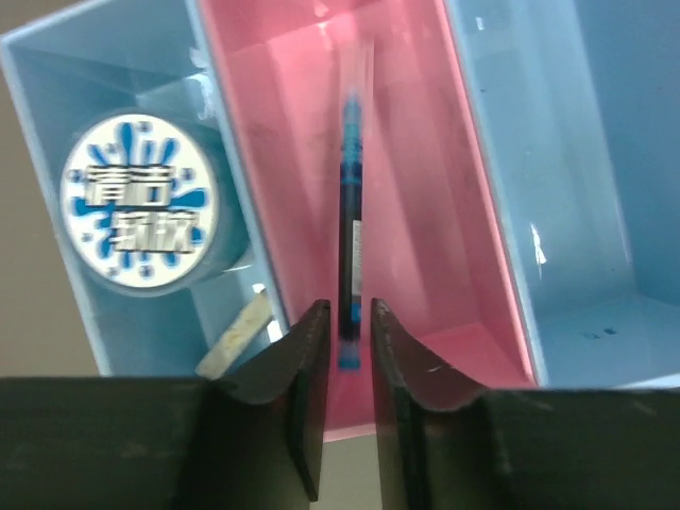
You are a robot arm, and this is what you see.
If you measured straight from the surface at (559,326) to the surface at (517,453) with a ruler, what would you get?
Answer: about 17.6 cm
Please report the distance between the lens and the surface at (266,449).
Answer: about 5.4 cm
Is the surface at (153,157) or is the surface at (517,88) the farther one from the camera?
Answer: the surface at (517,88)
